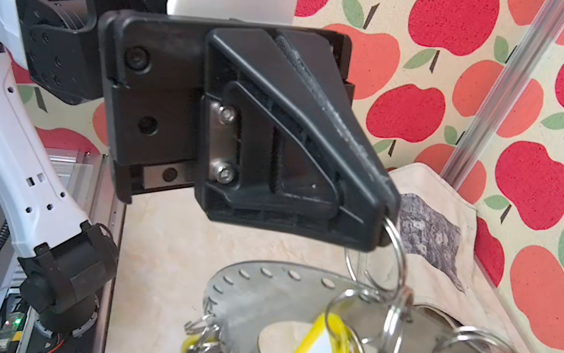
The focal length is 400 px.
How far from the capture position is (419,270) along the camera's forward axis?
643 mm

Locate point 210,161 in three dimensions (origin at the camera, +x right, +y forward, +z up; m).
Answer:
(-0.025, 0.146, 0.005)

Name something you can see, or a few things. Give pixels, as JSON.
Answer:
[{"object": "plate", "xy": [266, 285]}]

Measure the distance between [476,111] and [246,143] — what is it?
0.860 metres

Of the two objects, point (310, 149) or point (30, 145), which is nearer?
point (310, 149)

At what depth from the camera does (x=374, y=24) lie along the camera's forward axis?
27.38 inches

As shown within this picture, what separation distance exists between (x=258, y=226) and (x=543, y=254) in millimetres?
790

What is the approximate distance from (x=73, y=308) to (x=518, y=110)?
2.802 feet

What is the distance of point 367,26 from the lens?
2.289 ft

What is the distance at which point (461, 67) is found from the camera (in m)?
0.783

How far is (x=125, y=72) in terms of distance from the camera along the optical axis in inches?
4.99

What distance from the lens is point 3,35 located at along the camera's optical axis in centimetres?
28.8

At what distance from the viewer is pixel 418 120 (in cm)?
85.0

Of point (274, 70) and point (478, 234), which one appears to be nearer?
point (274, 70)

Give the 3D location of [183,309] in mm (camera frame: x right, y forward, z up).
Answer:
(-139, 592, -181)

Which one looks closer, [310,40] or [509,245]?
[310,40]

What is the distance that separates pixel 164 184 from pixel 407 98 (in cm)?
73.3

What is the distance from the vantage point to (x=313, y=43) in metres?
0.144
